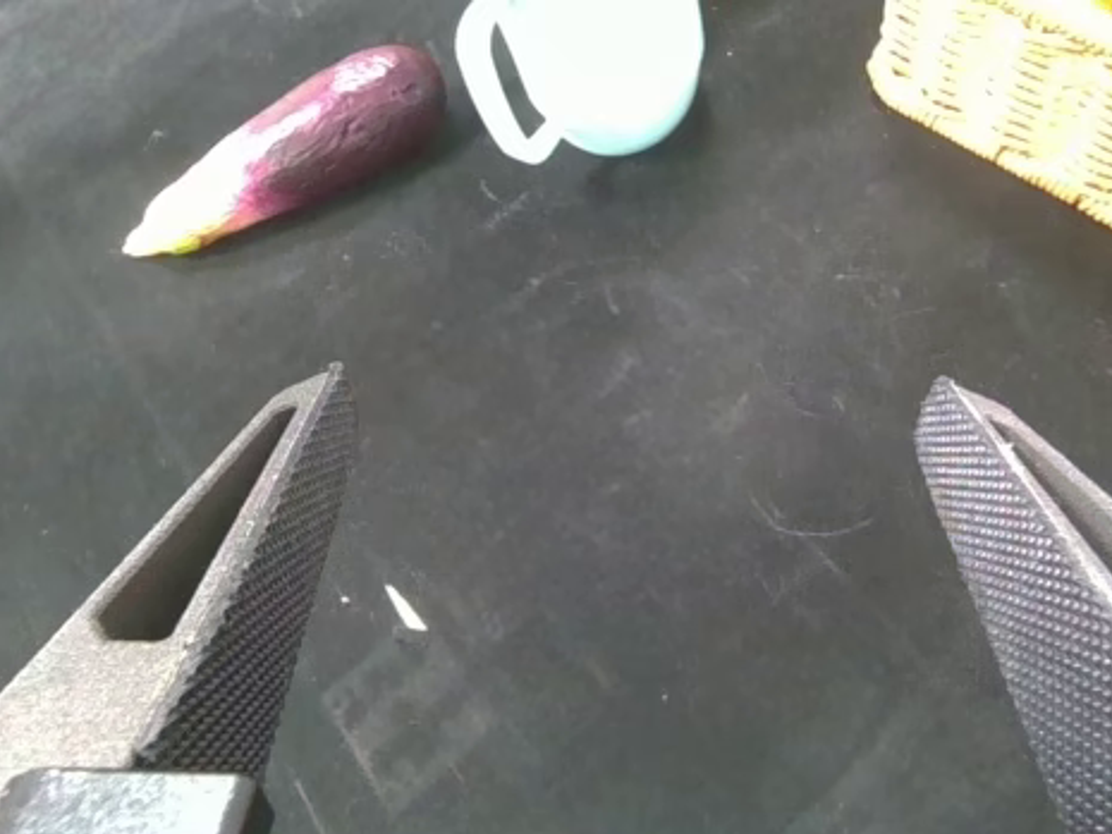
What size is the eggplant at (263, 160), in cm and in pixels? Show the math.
True span ≈ 15.2 cm
Opposite edges: (144, 217), (441, 78)
Span in the image = √((441 − 144)² + (217 − 78)²) = 328 px
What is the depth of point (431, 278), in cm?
32.5
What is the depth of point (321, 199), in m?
0.358
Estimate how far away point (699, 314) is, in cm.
28.7
